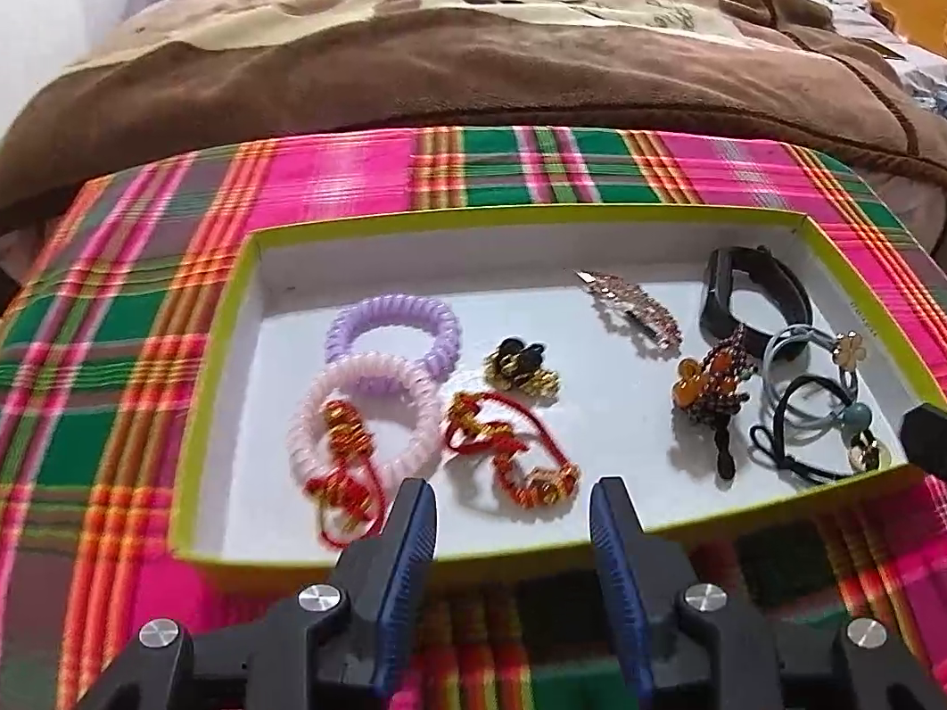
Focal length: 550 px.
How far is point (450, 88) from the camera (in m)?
0.61
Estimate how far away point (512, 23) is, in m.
0.74
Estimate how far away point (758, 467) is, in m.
0.19
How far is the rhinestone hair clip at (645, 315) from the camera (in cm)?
25.1
